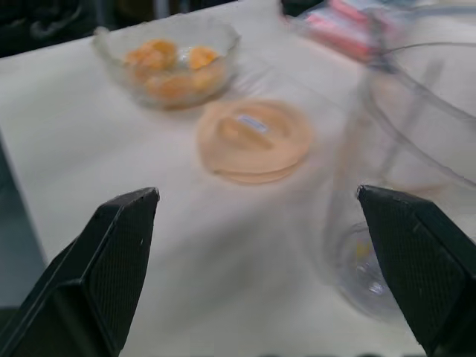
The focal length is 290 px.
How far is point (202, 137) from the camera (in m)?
0.34
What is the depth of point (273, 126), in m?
0.35
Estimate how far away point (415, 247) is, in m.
0.07
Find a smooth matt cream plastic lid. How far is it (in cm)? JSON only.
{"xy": [253, 140], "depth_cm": 32.8}
